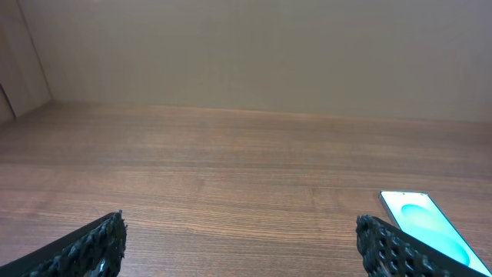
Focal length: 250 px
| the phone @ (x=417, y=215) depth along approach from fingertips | 179 millimeters |
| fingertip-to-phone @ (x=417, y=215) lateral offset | Right: 228 millimeters |
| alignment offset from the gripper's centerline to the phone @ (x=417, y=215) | Right: 228 millimeters / down: 163 millimeters |
